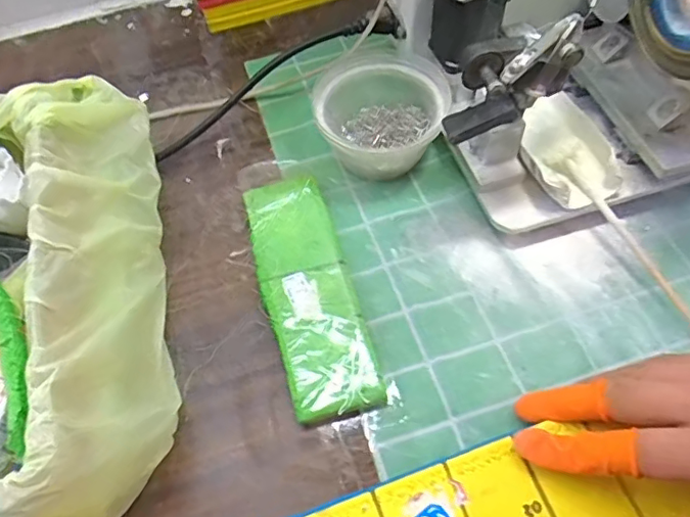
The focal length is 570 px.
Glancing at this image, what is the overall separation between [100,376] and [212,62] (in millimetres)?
338

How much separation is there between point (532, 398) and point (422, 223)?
14.6cm

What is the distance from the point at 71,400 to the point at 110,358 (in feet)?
0.151

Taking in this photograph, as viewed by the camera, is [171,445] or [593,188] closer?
[171,445]

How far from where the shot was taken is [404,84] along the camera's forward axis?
44.3 cm

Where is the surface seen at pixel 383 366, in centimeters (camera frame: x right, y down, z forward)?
(2.4, 6.7, 35.4)

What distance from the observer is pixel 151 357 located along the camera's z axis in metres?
0.349

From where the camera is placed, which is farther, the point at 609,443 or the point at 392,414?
the point at 392,414

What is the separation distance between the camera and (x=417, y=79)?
1.434ft

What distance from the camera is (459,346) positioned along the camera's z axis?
0.362 m

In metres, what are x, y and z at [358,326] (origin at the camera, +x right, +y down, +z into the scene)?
(0.008, 0.043, 0.362)

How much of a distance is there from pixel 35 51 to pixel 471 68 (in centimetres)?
45.2

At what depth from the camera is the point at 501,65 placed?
0.314 m

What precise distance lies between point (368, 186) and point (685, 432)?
25.9 centimetres

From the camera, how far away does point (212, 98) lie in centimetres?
49.9

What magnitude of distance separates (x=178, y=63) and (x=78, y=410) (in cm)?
37.1

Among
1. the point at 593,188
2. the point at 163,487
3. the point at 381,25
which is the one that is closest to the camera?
the point at 163,487

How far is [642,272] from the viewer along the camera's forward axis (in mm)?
380

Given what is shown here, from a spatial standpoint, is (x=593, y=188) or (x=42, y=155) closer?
(x=42, y=155)

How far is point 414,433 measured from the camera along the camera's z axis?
0.337 meters

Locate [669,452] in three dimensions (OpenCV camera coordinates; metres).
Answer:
(0.146, 0.087, 0.262)

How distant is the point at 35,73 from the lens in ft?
1.752

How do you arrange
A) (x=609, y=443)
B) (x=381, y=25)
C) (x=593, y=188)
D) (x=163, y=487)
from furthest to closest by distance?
(x=381, y=25)
(x=593, y=188)
(x=163, y=487)
(x=609, y=443)
